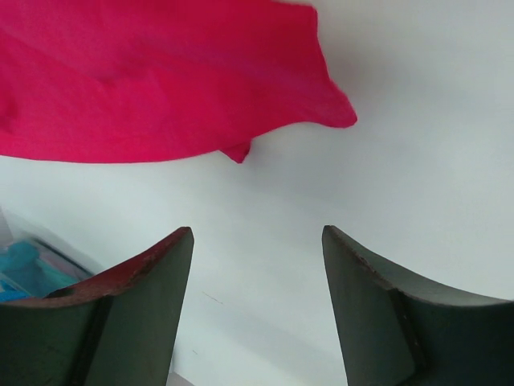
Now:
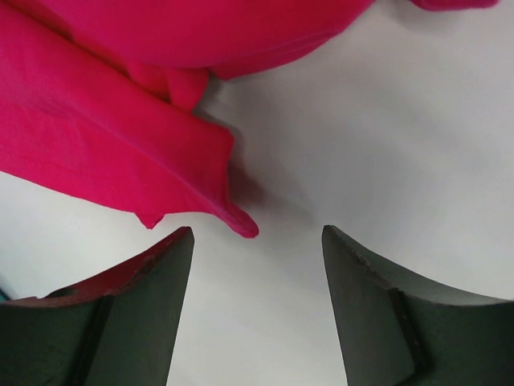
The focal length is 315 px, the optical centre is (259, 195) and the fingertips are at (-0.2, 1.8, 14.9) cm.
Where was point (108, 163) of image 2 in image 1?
[187, 106]
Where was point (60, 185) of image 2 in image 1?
[144, 154]
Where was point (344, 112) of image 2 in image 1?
out of view
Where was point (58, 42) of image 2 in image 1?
out of view
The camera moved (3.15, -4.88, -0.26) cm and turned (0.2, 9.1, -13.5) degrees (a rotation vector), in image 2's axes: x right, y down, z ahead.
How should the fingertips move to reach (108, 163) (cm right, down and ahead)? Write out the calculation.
Same point in image 1: (187, 106)
Lens distortion: small
Corrected for the turn = (187, 106) rotated by (-0.2, -9.1, 13.5) degrees = (157, 82)
Shift in y = 82 - 163 = -81 px
Pixels from centre = 82 - 195 = -113 px
Depth = (focal length * move down - pixels from centre * move ahead) / shift = (315 * (-4.88) - (-113) * (-0.26)) / (-81) = (-1537.2 - 29.38) / (-81) = -1566.58 / (-81) = 19.3 cm
Right of the camera = (x - centre x) * depth / focal length = (108 - 259) * 19.3 / 315 = -9.3 cm
Down from the camera = (y - centre y) * depth / focal length = (163 - 195) * 19.3 / 315 = -2.0 cm
From the fingertips = (right, down, depth) - fingertips = (-9.3, -2.0, 19.3) - (-0.2, 1.8, 14.9) = (-9.1, -3.8, 4.4) cm
Would closing now pinch that exact spot? no
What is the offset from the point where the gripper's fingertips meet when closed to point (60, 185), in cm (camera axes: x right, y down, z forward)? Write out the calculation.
Same point in image 1: (144, 154)
Lens distortion: small
Corrected for the turn = (144, 154) rotated by (-0.2, -9.1, 13.5) degrees = (98, 118)
Shift in y = 118 - 185 = -67 px
Pixels from centre = 118 - 195 = -77 px
Depth = (focal length * move down - pixels from centre * move ahead) / shift = (315 * (-4.88) - (-77) * (-0.26)) / (-67) = (-1537.2 - 20.02) / (-67) = -1557.22 / (-67) = 23.2 cm
Right of the camera: about -14.8 cm
Down from the camera: about -0.8 cm
From the fingertips = (right, down, depth) - fingertips = (-14.8, -0.8, 23.2) - (-0.2, 1.8, 14.9) = (-14.6, -2.6, 8.3) cm
Would closing now pinch that exact spot? no
